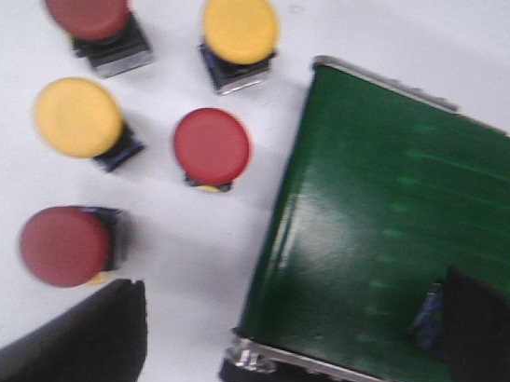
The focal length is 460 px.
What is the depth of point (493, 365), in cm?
8.9
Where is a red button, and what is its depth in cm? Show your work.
Location: (213, 148)
Opposite edges: (189, 114), (234, 178)
Apparent size = sqrt((234 - 189)^2 + (178 - 114)^2) = 78 px
True size ≈ 3.8 cm
Depth = focal length * true size / apparent size = 460 * 3.8 / 78 = 22.4 cm
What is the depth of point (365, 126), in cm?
24.1
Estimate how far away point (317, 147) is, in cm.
23.7
